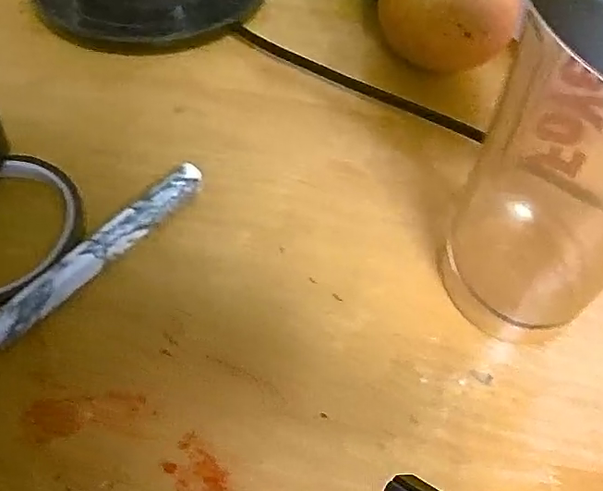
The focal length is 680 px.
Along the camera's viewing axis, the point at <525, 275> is 267 mm out.
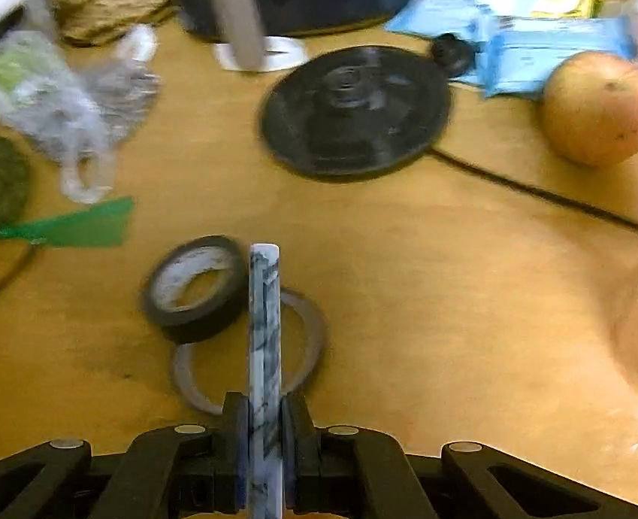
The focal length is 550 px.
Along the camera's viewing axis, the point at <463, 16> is 431 mm out.
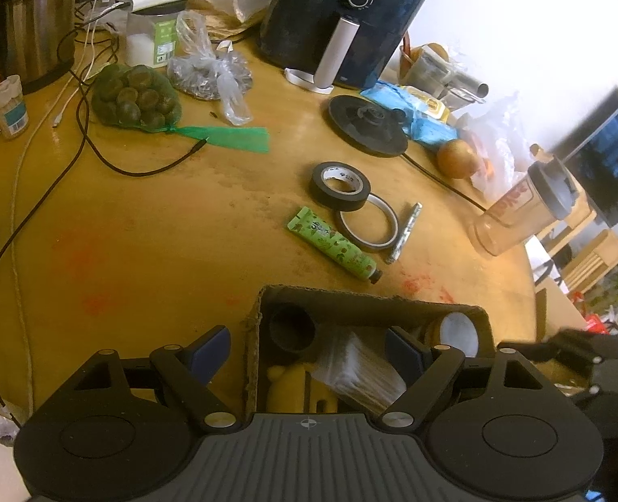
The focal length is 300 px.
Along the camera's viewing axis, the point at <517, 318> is 410 mm out.
